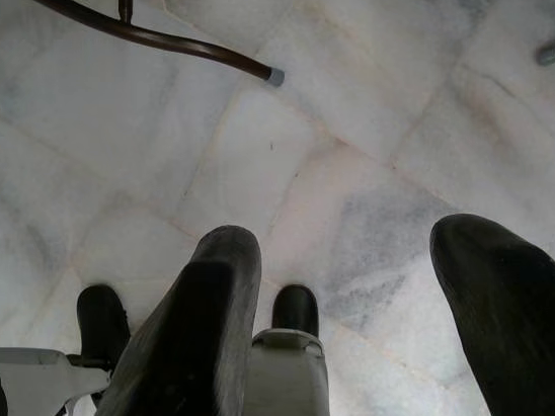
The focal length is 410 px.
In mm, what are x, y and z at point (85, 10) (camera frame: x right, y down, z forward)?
(-239, -247, 520)

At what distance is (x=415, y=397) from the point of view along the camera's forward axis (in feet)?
2.03

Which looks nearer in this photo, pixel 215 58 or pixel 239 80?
pixel 215 58

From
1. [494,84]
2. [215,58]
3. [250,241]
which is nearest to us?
[250,241]

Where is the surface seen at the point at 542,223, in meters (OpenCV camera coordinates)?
(0.418, 0.024, 0.625)

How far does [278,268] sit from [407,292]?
207mm

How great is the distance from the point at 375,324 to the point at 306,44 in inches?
18.33

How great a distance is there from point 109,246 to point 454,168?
1.868 ft

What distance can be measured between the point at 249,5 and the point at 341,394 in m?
0.65

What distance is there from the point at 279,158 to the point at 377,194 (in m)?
0.17

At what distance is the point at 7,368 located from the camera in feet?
1.25

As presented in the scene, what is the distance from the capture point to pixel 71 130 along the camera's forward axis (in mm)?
692

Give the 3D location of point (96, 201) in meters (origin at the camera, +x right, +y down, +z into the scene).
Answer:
(-0.296, -0.010, 0.679)

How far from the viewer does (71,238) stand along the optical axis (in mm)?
678

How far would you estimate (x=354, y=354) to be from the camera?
2.069ft

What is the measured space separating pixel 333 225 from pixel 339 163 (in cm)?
10.0

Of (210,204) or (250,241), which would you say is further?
(210,204)

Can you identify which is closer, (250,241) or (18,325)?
(250,241)

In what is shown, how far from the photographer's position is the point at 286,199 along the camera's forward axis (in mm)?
656

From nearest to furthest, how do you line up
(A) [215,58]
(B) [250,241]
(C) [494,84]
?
(B) [250,241]
(A) [215,58]
(C) [494,84]

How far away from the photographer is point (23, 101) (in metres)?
0.70

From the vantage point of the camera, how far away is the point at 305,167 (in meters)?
0.66

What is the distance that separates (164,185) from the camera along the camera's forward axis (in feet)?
2.21
